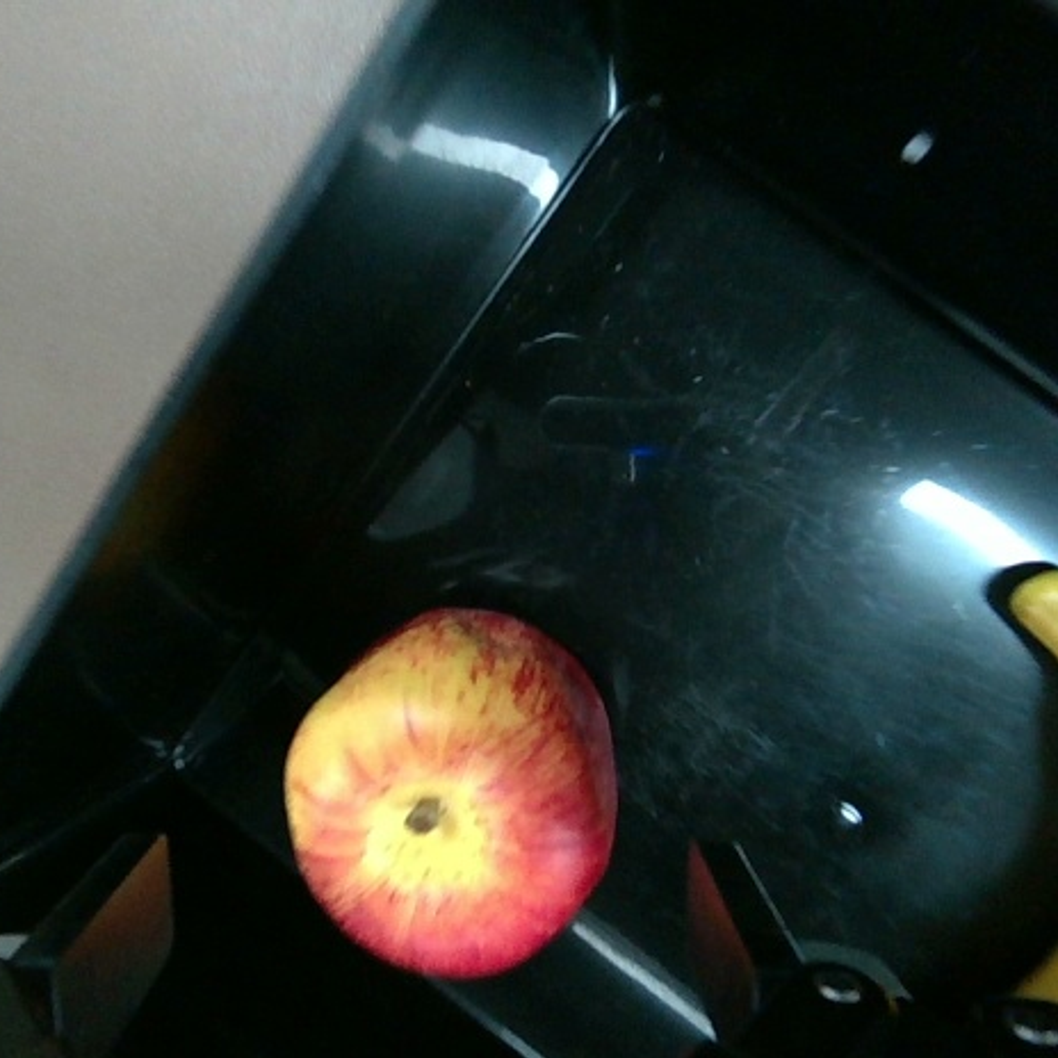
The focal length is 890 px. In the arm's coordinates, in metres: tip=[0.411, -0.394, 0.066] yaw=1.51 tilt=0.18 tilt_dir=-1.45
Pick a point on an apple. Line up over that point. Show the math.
Apple: pixel (448, 776)
Going straight down, the gripper lands at: (434, 878)
Error right in the picture ≈ 0.003 m
Error up in the picture ≈ 0.021 m
Picture right, in the arm's axes = (cos(yaw), sin(yaw)) = (cos(1.51), sin(1.51)) = (0.061, 0.998)
Picture up, in the arm's axes = (-sin(yaw), cos(yaw)) = (-0.998, 0.061)
Move = error right * picture right + error up * picture up = 0.003 * (0.061, 0.998) + 0.021 * (-0.998, 0.061) = (-0.021, 0.004) m
Goal = tip + move = (0.411, -0.394) + (-0.021, 0.004) = (0.390, -0.390) m
Distance to move = sqrt((-0.021)^2 + 0.004^2) = 0.021 m
Lined up to begin with (within 0.02 m)? 0.021 >= 0.02, so no
